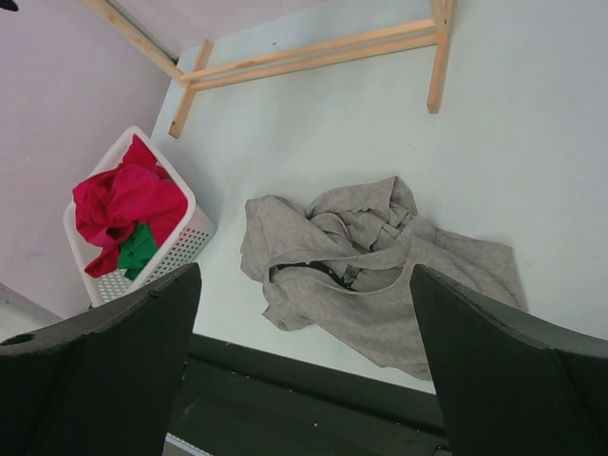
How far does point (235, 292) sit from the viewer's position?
0.628 meters

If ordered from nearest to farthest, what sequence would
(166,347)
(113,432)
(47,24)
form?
(113,432)
(166,347)
(47,24)

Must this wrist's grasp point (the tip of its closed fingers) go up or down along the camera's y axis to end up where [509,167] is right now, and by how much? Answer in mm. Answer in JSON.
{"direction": "up", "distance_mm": 97}

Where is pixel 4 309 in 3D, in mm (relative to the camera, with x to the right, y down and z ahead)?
(-358, 93, 432)

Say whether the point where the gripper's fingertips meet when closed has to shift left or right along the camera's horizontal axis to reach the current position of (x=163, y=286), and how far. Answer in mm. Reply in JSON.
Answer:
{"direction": "left", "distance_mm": 45}

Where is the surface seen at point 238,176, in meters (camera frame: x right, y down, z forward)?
(-0.135, -0.105, 0.721)

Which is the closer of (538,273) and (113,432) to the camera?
(113,432)

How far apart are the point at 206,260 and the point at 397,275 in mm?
375

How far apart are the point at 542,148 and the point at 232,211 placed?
501 millimetres

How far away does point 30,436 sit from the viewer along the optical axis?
0.064 m

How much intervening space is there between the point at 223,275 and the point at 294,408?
0.846 ft

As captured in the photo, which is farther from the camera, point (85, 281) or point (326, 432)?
point (85, 281)

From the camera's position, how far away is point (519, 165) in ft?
1.522

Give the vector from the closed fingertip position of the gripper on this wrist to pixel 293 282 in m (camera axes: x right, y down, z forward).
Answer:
(-0.019, 0.051, 0.333)

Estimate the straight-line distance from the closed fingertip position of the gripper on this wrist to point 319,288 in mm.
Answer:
327

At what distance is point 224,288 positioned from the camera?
2.110ft

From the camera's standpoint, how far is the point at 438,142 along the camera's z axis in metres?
0.531

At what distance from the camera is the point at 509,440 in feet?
0.261

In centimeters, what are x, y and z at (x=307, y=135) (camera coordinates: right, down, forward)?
(-0.2, -17.0, 66.6)

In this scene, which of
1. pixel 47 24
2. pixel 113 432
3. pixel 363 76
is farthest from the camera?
pixel 47 24

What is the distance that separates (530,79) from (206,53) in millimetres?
746

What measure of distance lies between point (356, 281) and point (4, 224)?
0.735 meters

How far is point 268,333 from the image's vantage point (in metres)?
0.569

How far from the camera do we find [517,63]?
51.2 cm

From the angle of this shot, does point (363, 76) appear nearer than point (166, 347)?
No

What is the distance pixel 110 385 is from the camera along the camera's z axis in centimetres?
8.4

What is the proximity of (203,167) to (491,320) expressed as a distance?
762mm
